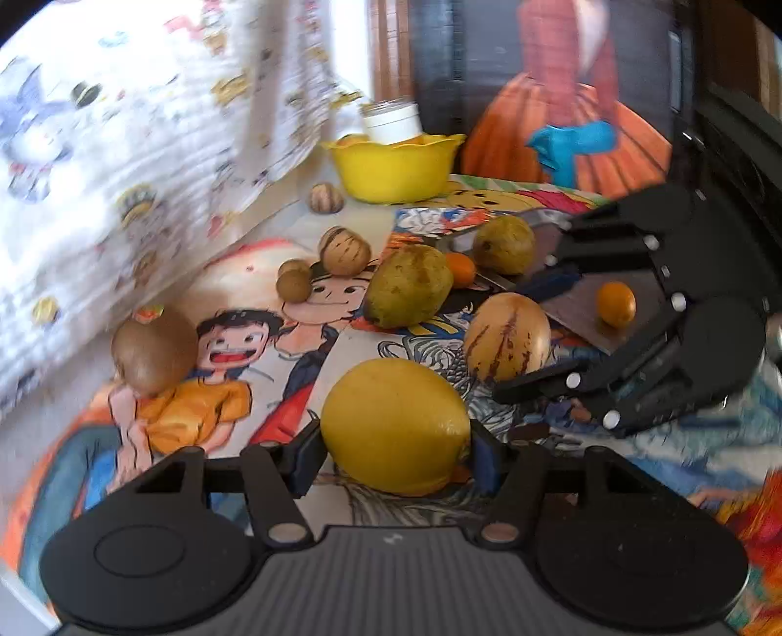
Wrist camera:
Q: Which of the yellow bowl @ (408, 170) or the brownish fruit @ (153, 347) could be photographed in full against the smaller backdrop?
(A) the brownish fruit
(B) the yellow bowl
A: (A)
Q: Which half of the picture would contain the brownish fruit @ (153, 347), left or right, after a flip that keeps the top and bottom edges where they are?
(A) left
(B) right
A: (B)
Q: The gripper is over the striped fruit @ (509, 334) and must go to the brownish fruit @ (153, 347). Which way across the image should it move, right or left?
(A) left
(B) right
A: (A)
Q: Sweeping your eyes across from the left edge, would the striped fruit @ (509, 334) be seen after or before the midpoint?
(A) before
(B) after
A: (B)
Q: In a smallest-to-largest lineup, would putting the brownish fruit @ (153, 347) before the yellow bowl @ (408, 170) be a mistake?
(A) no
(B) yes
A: (A)
